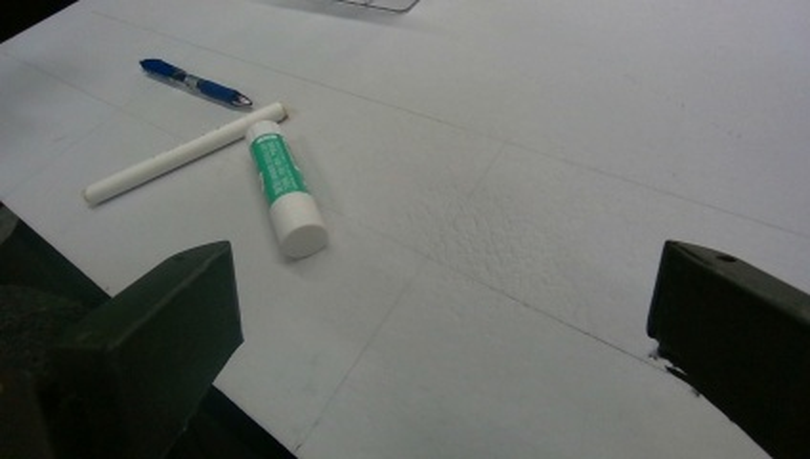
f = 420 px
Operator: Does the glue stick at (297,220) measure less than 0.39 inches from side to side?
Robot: no
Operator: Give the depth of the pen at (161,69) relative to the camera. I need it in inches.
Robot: around 14.0 inches
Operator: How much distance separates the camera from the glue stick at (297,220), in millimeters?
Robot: around 213 millimeters
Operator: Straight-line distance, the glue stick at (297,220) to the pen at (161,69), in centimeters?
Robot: around 24.8 centimeters
